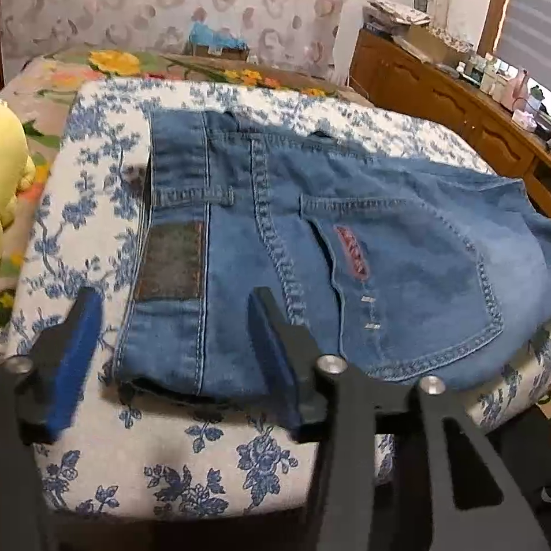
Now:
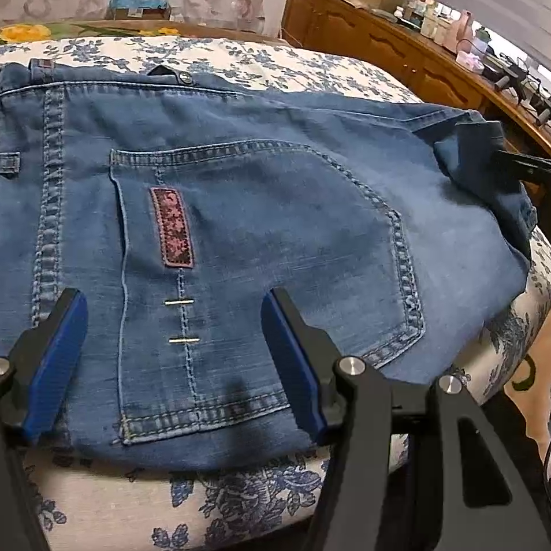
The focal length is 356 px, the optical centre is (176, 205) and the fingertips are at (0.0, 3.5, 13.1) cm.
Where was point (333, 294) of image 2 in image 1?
[450, 305]
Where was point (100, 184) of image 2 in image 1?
[296, 220]
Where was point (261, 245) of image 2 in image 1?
[405, 270]
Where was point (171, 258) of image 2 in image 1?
[356, 272]
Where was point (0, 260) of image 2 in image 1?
[247, 270]
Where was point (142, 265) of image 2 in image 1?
[344, 276]
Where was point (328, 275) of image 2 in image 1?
[446, 293]
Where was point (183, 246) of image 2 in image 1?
[361, 266]
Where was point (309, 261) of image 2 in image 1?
[434, 283]
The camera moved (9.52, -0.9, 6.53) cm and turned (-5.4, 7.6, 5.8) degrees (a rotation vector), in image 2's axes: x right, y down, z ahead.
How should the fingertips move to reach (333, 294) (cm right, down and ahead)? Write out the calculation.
Same point in image 1: (450, 305)
Lens distortion: too large to triangulate
Depth ≈ 15.1 cm
Right of the camera ≈ 7.3 cm
Down from the camera ≈ 4.2 cm
From the fingertips = (right, down, depth) − fingertips = (7.3, 4.2, 15.1) − (0.0, 3.5, 13.1) = (7.3, 0.7, 2.0) cm
Between the fingers? no
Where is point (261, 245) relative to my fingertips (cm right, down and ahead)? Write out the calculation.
Same point in image 1: (405, 270)
Lens distortion: too large to triangulate
Depth ≈ 17.0 cm
Right of the camera ≈ 4.2 cm
Down from the camera ≈ 2.0 cm
From the fingertips = (right, down, depth) − fingertips = (4.2, 2.0, 17.0) − (0.0, 3.5, 13.1) = (4.2, -1.5, 3.9) cm
Between the fingers? no
